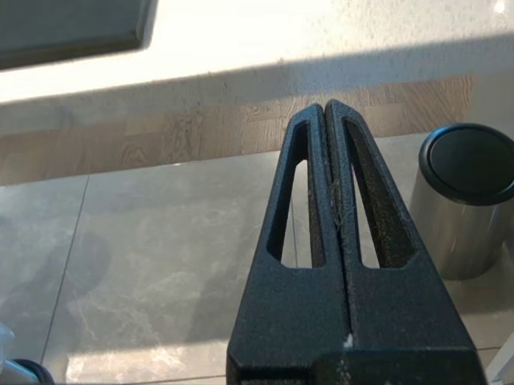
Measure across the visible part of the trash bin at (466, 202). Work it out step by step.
Actual size: about 18.5 cm
Opposite edges: (415, 184), (509, 218)
Size in pixels = sqrt((509 - 415)^2 + (218 - 184)^2) = 100 px
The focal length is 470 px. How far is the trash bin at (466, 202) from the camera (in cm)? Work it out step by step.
Depth = focal length * actual size / size in pixels = 470 * 18.5 / 100 = 87.0 cm
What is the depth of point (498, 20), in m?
0.36
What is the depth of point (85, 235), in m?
1.24
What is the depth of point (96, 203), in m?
1.31
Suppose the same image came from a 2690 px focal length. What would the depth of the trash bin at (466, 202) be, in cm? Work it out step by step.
Depth = focal length * actual size / size in pixels = 2690 * 18.5 / 100 = 497.6 cm
